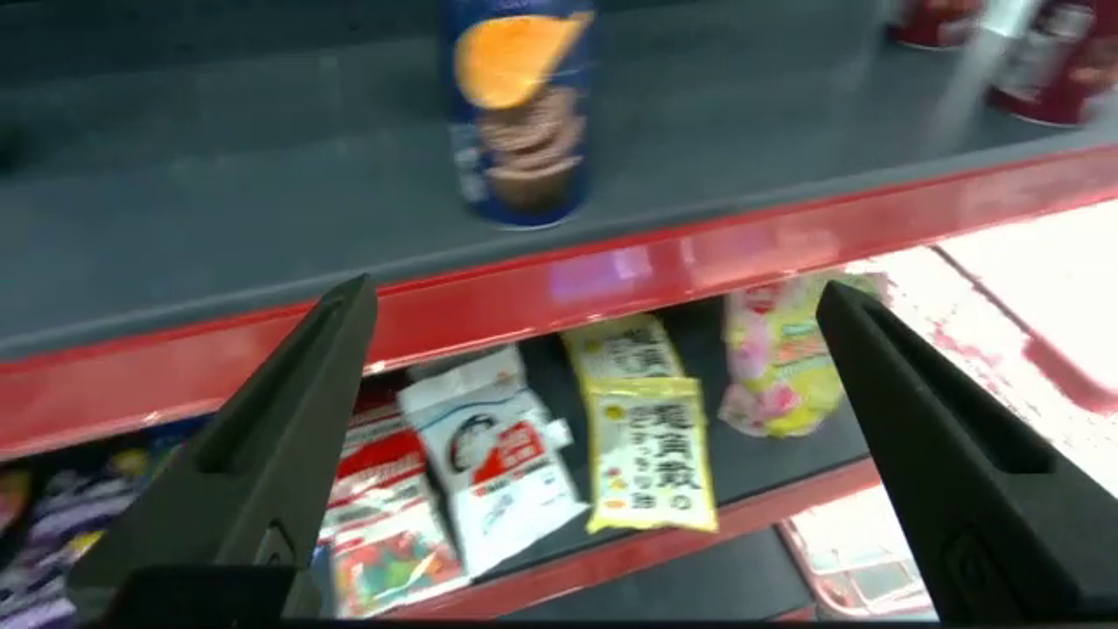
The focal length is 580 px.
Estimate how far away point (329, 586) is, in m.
0.553
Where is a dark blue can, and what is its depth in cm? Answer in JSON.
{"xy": [517, 41], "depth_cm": 21.7}
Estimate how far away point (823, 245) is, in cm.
31.3
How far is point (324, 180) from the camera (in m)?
0.318
